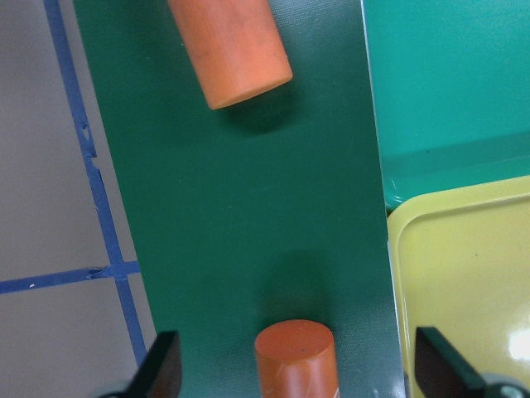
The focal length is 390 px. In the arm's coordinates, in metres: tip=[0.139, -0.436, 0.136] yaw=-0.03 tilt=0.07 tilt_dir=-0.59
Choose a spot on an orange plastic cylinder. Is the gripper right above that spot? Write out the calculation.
Orange plastic cylinder: pixel (295, 350)
Spot straight below the gripper: (278, 276)
Gap right in the image: about 0.005 m
Gap up in the image: about -0.029 m
Image right, in the arm's axes = (cos(yaw), sin(yaw)) = (cos(-0.03), sin(-0.03)) = (1.000, -0.030)
Image up, in the arm's axes = (-sin(yaw), cos(yaw)) = (0.030, 1.000)
Move = gap right * image right + gap up * image up = 0.005 * (1.000, -0.030) + (-0.029) * (0.030, 1.000) = (0.004, -0.029) m
New position = tip + move = (0.139, -0.436) + (0.004, -0.029) = (0.143, -0.465) m
Length of the move = sqrt(0.004^2 + (-0.029)^2) = 0.029 m
Lined up (within 0.02 m)? 0.029 >= 0.02, so no
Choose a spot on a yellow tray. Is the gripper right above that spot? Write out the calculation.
Yellow tray: pixel (460, 240)
Spot straight below the gripper: (278, 276)
Gap right in the image: about 0.151 m
Gap up in the image: about -0.001 m
Image right, in the arm's axes = (cos(yaw), sin(yaw)) = (cos(-0.03), sin(-0.03)) = (1.000, -0.030)
Image up, in the arm's axes = (-sin(yaw), cos(yaw)) = (0.030, 1.000)
Move = gap right * image right + gap up * image up = 0.151 * (1.000, -0.030) + (-0.001) * (0.030, 1.000) = (0.151, -0.006) m
New position = tip + move = (0.139, -0.436) + (0.151, -0.006) = (0.290, -0.442) m
Length of the move = sqrt(0.151^2 + (-0.006)^2) = 0.151 m
Lined up (within 0.02 m)? 0.151 >= 0.02, so no
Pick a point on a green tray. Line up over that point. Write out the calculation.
Green tray: pixel (450, 61)
Spot straight below the gripper: (278, 276)
Gap right in the image: about 0.133 m
Gap up in the image: about 0.134 m
Image right, in the arm's axes = (cos(yaw), sin(yaw)) = (cos(-0.03), sin(-0.03)) = (1.000, -0.030)
Image up, in the arm's axes = (-sin(yaw), cos(yaw)) = (0.030, 1.000)
Move = gap right * image right + gap up * image up = 0.133 * (1.000, -0.030) + 0.134 * (0.030, 1.000) = (0.137, 0.130) m
New position = tip + move = (0.139, -0.436) + (0.137, 0.130) = (0.276, -0.306) m
Length of the move = sqrt(0.137^2 + 0.130^2) = 0.189 m
Lined up before moving (within 0.02 m)? 0.189 >= 0.02, so no
